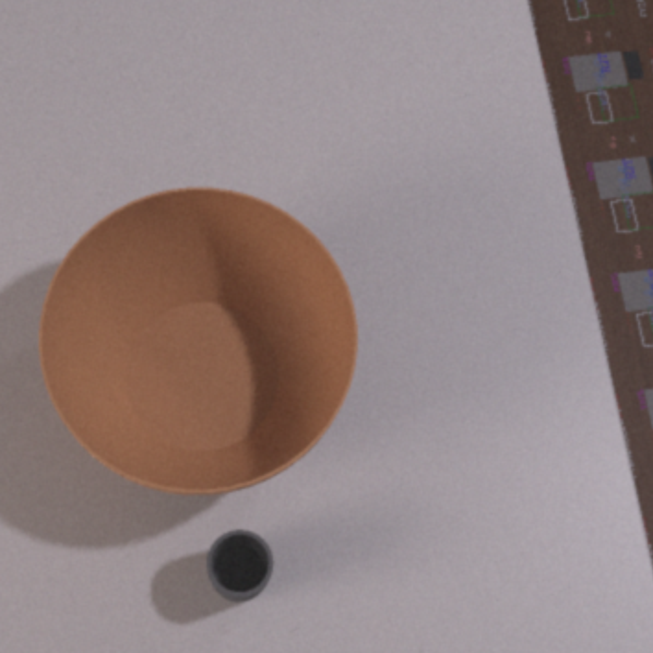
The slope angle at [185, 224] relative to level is 71°.
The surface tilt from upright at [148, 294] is 38°.
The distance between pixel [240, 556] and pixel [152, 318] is 16.0 cm.
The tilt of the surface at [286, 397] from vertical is 41°.
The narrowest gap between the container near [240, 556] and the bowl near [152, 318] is 2.3 cm.
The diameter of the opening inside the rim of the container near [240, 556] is 3.3 cm.
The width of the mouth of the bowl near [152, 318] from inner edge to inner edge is 17.4 cm.
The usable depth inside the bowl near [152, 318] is 8.9 cm.
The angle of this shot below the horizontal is 73°.
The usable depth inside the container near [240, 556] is 4.4 cm.
